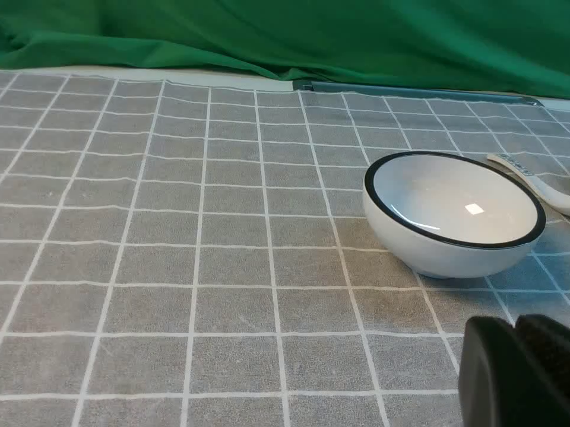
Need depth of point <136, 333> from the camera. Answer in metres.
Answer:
It's 0.288 metres away.
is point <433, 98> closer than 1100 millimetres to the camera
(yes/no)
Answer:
yes
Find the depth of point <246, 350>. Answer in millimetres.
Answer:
I'd estimate 286 millimetres.
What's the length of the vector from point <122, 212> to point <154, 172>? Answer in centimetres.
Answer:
About 5.7 centimetres, straight-line.
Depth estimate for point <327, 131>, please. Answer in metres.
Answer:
0.518 metres from the camera.
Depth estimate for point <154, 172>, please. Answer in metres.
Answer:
About 0.422 metres.
